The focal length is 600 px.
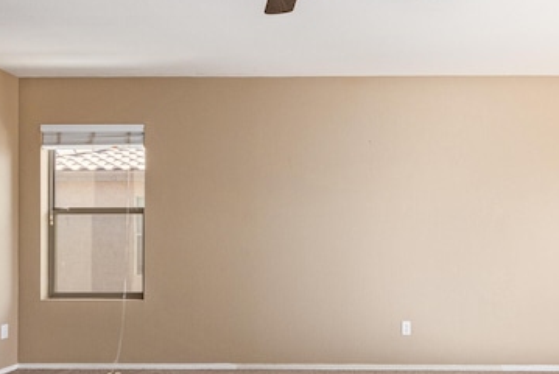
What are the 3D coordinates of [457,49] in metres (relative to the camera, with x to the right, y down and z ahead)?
(1.27, -0.98, 4.24)

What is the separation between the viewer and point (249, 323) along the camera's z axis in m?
4.94

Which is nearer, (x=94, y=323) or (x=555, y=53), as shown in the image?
(x=555, y=53)

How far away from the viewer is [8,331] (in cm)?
507

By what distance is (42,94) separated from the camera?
535 cm

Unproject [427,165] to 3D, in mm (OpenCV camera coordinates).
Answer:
(1232, -173, 4890)

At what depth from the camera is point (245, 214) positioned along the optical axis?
5.04 m

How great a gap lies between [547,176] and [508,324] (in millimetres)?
1263

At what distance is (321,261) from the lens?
194 inches

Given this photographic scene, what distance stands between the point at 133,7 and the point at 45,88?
2.00m

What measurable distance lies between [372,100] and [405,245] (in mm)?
1238

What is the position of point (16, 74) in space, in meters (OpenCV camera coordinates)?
(-2.15, -0.92, 5.29)

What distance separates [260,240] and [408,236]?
1234 millimetres

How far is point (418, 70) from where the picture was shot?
4.82 metres

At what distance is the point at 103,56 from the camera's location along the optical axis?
15.4 ft

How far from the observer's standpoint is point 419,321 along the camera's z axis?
4.77 metres

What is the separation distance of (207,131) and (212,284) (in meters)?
1.28

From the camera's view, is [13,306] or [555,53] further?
[13,306]

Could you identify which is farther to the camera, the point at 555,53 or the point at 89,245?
the point at 89,245

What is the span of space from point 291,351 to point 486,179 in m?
2.15

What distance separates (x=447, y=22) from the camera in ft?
12.3
